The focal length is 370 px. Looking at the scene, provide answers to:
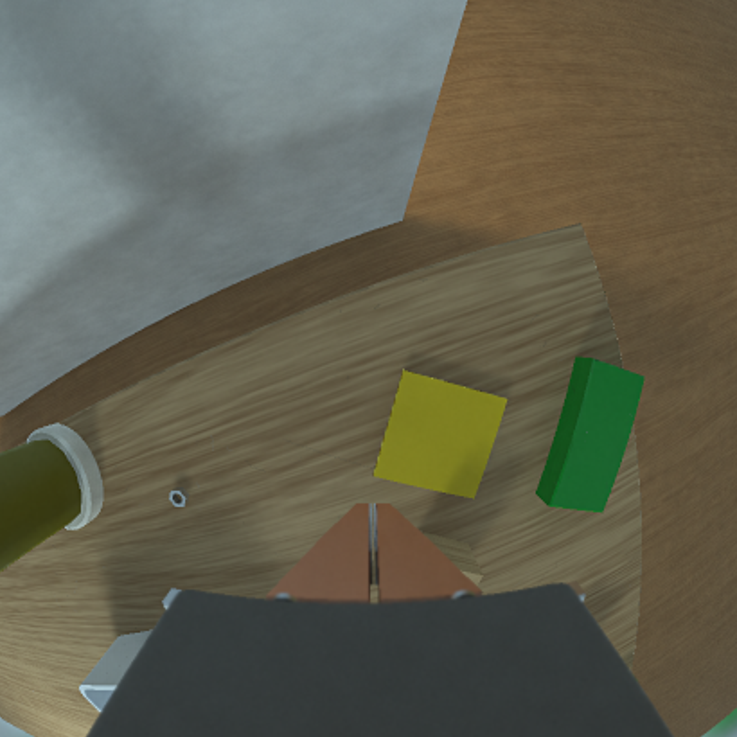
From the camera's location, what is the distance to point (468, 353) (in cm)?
22.8

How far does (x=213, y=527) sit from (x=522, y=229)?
0.96m

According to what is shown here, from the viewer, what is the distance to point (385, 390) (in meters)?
0.23

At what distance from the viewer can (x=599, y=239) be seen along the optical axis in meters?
0.88

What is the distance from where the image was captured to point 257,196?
0.49 meters

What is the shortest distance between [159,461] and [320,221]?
0.59 m

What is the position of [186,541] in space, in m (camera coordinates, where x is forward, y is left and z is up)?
(0.238, 0.140, -0.132)

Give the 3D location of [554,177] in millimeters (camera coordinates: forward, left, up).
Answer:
(865, -527, 548)

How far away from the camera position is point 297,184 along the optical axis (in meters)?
0.50

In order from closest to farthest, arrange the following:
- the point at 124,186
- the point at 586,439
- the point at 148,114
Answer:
1. the point at 586,439
2. the point at 148,114
3. the point at 124,186

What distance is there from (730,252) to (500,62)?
42.74 inches

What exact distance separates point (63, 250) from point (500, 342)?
1.694ft

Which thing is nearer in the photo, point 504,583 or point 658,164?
point 504,583

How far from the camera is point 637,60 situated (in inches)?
32.01

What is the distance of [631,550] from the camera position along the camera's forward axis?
240 mm

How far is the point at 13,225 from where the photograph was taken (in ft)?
0.80

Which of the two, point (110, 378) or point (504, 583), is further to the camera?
point (110, 378)
